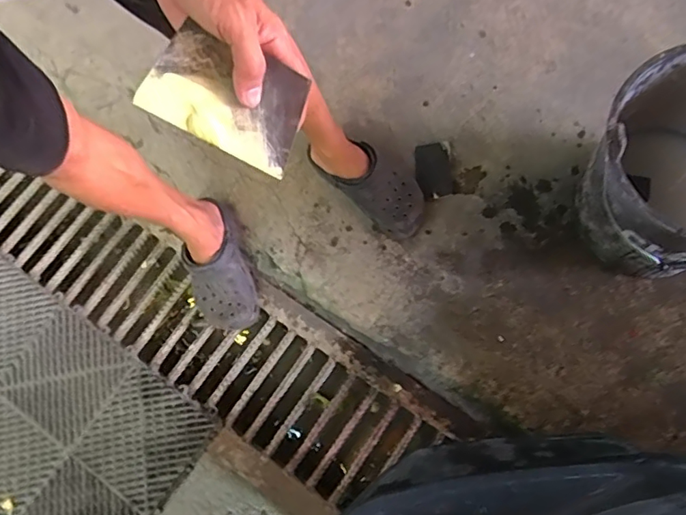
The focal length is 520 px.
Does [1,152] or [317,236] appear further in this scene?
[317,236]

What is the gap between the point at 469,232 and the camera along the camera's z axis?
99.4 centimetres

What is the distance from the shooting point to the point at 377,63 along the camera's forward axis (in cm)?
116.4

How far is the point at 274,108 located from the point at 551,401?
0.728 m

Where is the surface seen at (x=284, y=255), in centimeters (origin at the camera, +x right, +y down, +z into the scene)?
(-11.4, -0.3, 107.6)

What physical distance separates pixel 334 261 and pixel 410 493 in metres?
0.483

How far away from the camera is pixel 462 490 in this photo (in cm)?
66.5

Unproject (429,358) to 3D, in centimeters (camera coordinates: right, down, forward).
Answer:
(16.5, 19.3, 96.5)

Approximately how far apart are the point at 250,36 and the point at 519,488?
23.84 inches

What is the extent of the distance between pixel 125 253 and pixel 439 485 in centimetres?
81.4

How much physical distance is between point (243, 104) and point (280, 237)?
64.8 centimetres

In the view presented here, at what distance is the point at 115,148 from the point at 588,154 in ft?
2.718

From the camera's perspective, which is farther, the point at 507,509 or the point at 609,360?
the point at 609,360

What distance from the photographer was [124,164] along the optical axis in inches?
31.75

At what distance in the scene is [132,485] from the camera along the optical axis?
98.7cm

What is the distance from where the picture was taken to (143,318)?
120.9 cm

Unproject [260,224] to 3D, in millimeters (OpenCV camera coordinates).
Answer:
(-165, -67, 1101)

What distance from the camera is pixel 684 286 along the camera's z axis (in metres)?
0.886

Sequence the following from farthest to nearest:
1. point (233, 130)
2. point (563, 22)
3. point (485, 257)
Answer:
point (563, 22) → point (485, 257) → point (233, 130)

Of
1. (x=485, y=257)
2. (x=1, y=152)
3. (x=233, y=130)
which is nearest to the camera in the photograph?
(x=233, y=130)

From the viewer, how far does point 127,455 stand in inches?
39.63

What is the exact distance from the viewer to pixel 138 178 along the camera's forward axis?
2.731 ft

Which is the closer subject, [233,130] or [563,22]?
[233,130]
